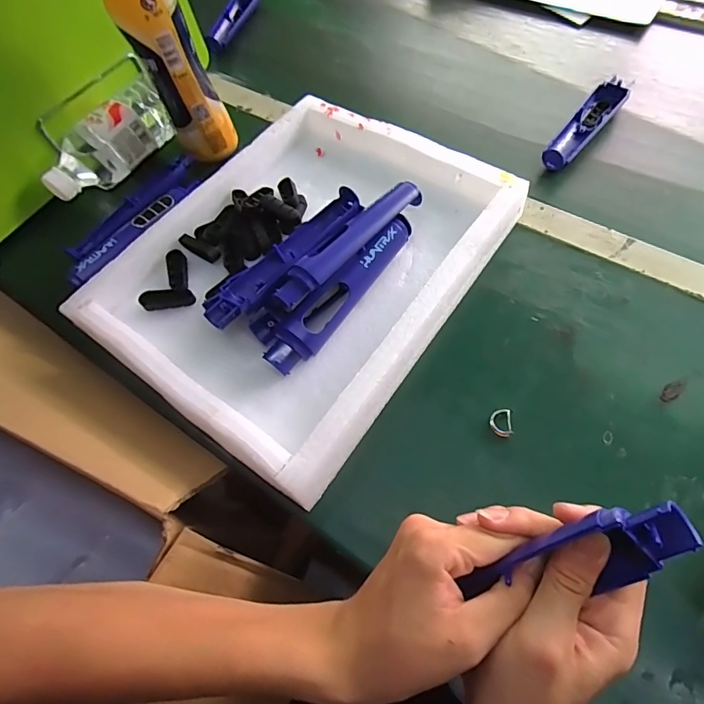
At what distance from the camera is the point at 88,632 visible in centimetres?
23.9

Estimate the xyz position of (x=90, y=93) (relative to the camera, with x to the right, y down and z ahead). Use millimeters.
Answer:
(-326, -327, 584)

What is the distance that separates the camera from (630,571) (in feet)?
0.678

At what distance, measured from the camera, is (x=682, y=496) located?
1.002 ft

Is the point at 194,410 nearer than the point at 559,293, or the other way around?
the point at 194,410

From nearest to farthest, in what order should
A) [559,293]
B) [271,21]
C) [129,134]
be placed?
[559,293] < [129,134] < [271,21]

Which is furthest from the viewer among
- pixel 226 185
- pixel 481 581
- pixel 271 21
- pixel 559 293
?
pixel 271 21

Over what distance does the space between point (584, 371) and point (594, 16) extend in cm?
58.1

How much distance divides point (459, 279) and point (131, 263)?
0.309 meters

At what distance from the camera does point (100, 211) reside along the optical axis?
1.835 ft

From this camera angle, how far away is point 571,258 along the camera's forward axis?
1.360 feet

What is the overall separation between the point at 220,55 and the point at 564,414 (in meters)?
0.680

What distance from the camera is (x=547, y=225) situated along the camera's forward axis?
437mm

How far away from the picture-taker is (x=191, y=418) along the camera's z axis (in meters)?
0.360

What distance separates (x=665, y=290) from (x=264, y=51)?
25.59 inches

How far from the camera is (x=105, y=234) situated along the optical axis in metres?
0.498

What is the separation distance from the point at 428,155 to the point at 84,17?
0.713m

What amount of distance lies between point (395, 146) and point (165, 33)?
0.241m

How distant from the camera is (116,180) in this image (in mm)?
557

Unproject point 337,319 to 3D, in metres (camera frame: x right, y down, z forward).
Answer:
(-0.011, -0.028, 0.387)

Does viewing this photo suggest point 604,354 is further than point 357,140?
No

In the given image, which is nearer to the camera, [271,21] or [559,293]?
[559,293]

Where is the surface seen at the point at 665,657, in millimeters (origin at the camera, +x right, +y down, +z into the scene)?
(198, 192, 267)
